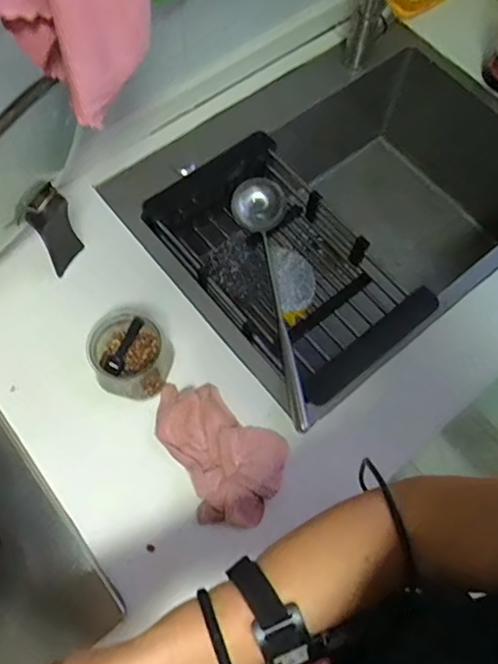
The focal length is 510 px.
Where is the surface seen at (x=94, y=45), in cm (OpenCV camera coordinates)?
(-11.3, -21.1, 37.8)

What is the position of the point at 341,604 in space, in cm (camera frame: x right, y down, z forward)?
(6.6, 19.4, 36.5)

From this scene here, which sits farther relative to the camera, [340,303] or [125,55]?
[340,303]

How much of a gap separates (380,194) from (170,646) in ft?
3.103

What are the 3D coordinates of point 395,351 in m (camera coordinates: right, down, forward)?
(0.202, 0.027, 0.708)

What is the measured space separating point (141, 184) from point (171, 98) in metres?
0.135

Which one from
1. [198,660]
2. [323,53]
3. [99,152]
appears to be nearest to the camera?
[198,660]

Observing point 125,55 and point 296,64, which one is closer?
point 125,55

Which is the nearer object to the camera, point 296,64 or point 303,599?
point 303,599

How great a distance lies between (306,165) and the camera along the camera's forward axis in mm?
1373

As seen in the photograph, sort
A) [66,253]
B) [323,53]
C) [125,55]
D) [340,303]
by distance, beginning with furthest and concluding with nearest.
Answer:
1. [323,53]
2. [340,303]
3. [66,253]
4. [125,55]

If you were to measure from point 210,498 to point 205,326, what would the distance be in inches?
8.58

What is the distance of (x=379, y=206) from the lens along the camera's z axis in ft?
3.635

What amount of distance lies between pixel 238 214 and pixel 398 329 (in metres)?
0.313

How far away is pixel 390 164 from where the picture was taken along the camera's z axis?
1017mm

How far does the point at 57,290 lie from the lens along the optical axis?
27.63 inches

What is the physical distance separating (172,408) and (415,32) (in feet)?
2.733

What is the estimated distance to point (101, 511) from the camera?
644 millimetres

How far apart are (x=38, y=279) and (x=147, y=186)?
0.210m

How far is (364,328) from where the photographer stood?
2.505 ft

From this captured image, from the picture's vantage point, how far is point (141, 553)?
1.854 feet

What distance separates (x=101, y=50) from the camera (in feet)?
1.262

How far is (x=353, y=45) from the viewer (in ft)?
2.741
